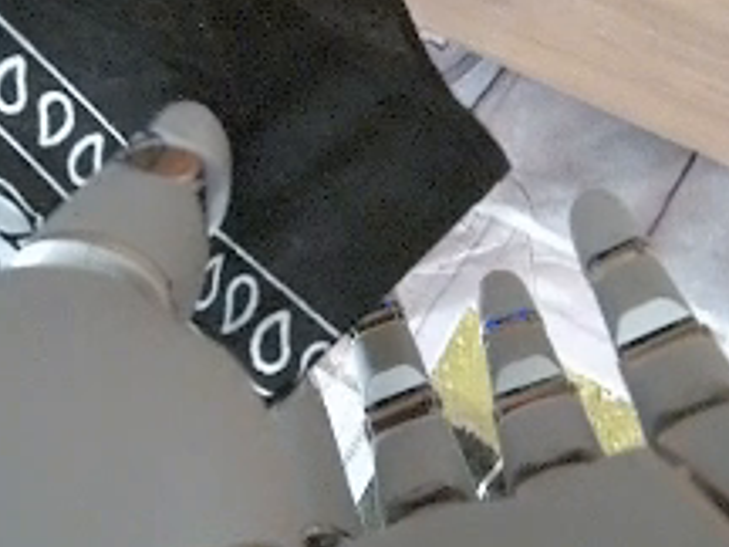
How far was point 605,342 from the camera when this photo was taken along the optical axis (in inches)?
19.50

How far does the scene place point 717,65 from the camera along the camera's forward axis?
41.0cm

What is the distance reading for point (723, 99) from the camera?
1.419ft

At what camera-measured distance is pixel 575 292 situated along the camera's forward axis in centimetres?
51.6

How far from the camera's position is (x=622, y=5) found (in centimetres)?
41.4

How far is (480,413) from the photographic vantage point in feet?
1.690

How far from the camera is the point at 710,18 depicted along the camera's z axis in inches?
14.89

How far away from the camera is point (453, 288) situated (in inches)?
22.07
